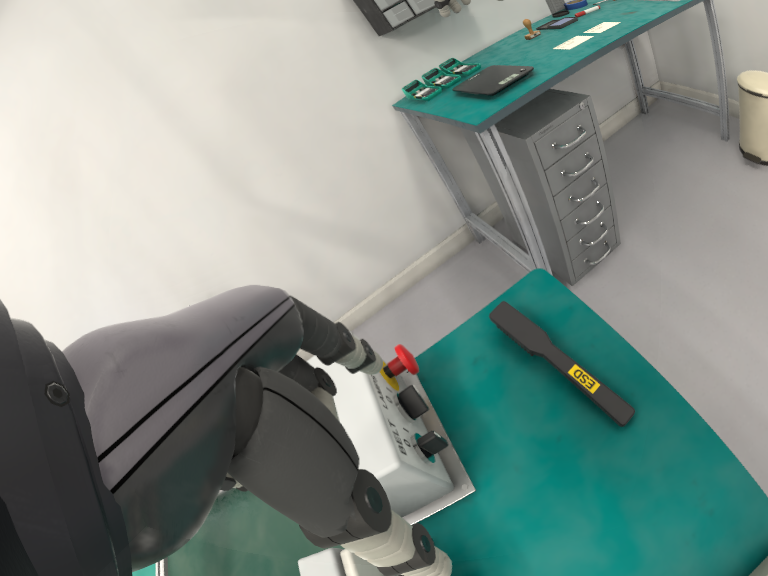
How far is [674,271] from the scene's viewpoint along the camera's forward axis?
3.083 ft

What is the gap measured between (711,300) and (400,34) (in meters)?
1.42

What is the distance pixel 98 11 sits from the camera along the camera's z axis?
65.8 cm

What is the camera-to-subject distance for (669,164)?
3.913 feet

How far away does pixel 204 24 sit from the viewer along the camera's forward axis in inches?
33.35

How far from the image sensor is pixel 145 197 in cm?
109.7

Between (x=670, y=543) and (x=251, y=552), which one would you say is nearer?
(x=670, y=543)

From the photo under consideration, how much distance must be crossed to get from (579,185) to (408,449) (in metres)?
1.00

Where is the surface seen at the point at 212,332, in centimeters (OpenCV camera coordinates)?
(-3.8, 1.0, 7.1)

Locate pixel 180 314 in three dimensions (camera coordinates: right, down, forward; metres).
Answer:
(-0.048, 0.006, 0.074)

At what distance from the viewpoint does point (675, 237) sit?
3.288 ft

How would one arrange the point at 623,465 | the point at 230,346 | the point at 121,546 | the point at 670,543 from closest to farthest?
the point at 121,546 < the point at 230,346 < the point at 670,543 < the point at 623,465

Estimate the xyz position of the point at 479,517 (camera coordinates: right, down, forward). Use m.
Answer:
(0.081, 0.194, 0.247)

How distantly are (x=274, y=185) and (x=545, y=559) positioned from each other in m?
1.32

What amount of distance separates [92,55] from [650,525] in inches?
66.12

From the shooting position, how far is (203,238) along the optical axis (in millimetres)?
1263

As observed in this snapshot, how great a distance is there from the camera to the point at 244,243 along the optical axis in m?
1.33

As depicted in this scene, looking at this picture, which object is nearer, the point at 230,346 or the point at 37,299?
the point at 230,346

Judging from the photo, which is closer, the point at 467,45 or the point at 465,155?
the point at 467,45

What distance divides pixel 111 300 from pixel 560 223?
1804 millimetres

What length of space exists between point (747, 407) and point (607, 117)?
1570mm

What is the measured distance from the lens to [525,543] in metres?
0.21

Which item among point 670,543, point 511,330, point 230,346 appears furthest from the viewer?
point 511,330
